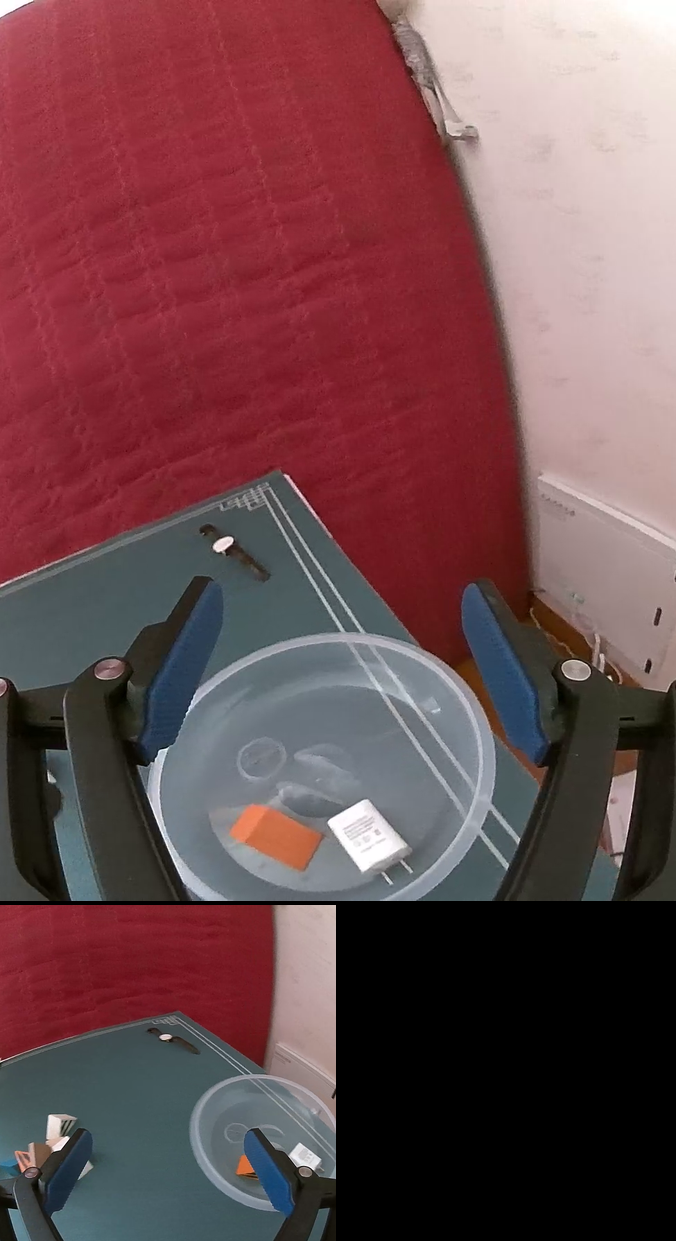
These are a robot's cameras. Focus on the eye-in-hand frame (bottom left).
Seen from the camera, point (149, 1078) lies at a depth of 0.378 m.
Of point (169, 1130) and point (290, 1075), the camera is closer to point (169, 1130).
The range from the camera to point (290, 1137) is 0.243 m.
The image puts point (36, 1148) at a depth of 0.206 m.
